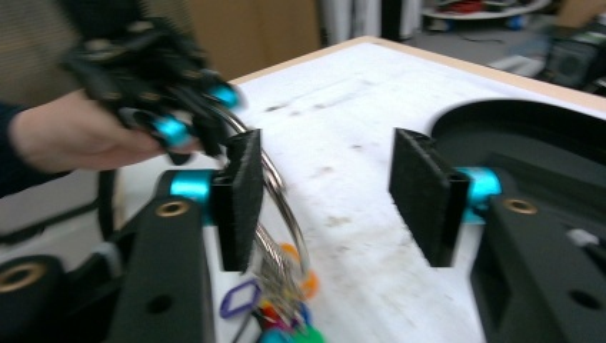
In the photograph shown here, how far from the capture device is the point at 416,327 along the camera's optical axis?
0.649ft

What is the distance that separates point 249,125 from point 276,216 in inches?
7.52

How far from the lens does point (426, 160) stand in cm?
8.9

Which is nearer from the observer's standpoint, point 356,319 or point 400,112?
point 356,319

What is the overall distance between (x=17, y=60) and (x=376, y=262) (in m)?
1.966

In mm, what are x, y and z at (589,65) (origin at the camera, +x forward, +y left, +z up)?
(1215, -1127, 417)

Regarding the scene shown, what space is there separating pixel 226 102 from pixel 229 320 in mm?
152

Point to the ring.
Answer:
(283, 200)

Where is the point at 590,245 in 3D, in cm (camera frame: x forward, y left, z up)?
(6.4, -6.0, -1.5)

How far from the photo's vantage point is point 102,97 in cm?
16.7

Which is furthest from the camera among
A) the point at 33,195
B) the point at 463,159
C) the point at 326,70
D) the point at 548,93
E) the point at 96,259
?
the point at 33,195

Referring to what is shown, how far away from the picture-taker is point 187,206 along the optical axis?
0.073m

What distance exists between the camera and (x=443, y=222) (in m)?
0.082

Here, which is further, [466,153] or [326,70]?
[326,70]

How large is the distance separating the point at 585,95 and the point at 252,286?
1.529ft

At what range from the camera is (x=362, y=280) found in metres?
0.229

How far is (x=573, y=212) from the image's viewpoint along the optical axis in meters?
0.246

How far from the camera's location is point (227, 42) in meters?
1.724
